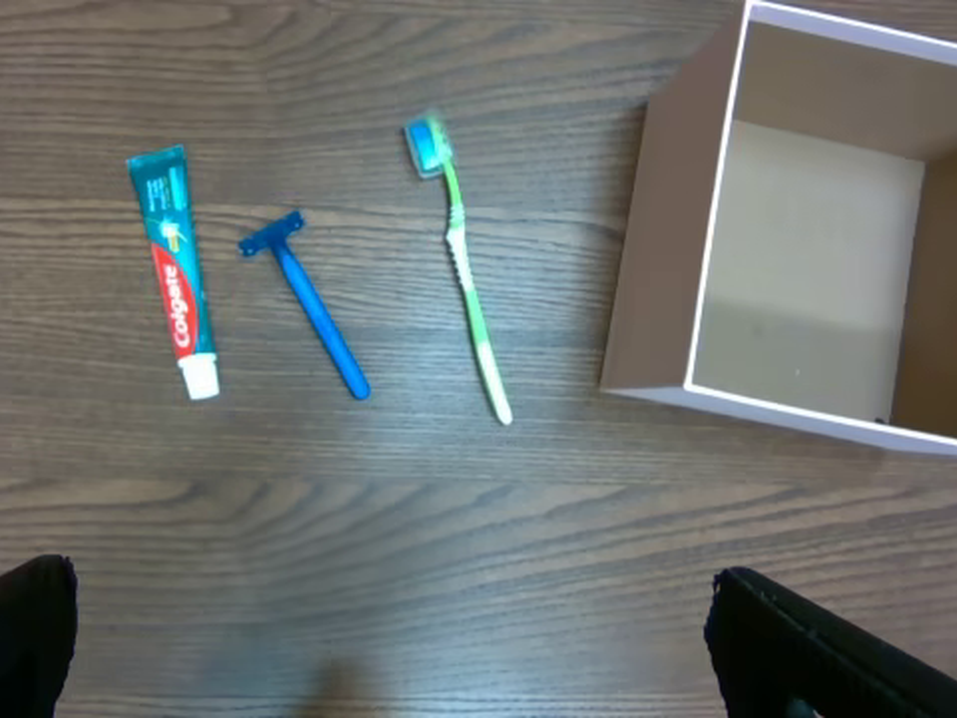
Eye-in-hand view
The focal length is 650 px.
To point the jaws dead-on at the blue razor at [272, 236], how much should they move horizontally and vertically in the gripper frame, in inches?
Left: 2.8 in, down: 1.1 in
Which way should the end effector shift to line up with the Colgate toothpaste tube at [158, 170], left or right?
Left
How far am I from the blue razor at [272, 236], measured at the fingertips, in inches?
Approximately 11.9 in
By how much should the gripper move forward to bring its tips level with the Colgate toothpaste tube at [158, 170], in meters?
Approximately 0.310 m
